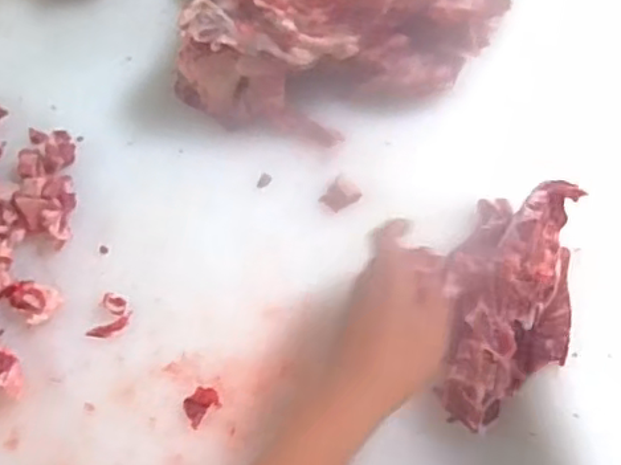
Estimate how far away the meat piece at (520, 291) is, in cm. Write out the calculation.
Opposite edges: (504, 200), (479, 431)
Real size ≈ 17.9 cm
Size in pixels = √((504 - 479)² + (431 - 200)²) = 232 px
Focal length ≈ 740 px
Depth = focal length · real size / size in pixels = 740 · 17.9 / 232 = 57.1 cm
